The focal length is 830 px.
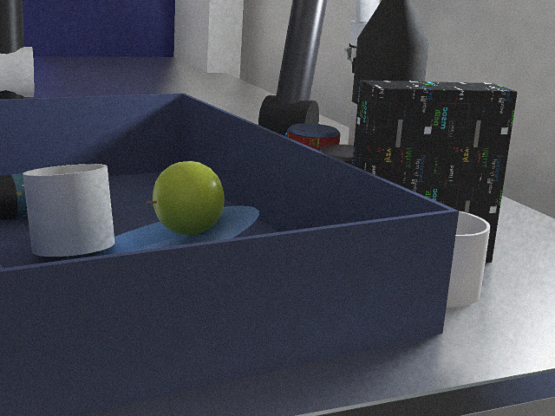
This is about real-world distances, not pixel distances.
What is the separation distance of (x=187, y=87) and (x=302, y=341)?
1.380m

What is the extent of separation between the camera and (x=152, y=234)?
2.921ft

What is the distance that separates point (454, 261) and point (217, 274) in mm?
291

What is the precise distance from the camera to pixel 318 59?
1949mm

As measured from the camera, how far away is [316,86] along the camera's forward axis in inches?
77.59

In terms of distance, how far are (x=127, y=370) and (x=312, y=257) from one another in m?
0.171

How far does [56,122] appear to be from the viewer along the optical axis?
1140mm

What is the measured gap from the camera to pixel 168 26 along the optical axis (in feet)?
8.113

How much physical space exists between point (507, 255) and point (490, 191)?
102 millimetres

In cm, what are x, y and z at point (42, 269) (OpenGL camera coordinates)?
(-15.8, -4.2, -55.8)

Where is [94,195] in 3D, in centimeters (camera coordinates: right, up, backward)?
(-18.7, 1.3, -84.3)

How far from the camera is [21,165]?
3.717 ft

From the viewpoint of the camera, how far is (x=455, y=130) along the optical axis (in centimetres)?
90.1

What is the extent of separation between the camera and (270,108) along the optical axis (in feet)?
3.937

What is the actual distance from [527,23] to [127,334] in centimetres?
93.4

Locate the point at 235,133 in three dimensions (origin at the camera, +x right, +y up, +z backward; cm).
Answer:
(-5.5, 9.8, -108.7)

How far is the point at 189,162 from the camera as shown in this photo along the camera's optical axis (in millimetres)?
826

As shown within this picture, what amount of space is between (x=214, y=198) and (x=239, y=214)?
35 millimetres
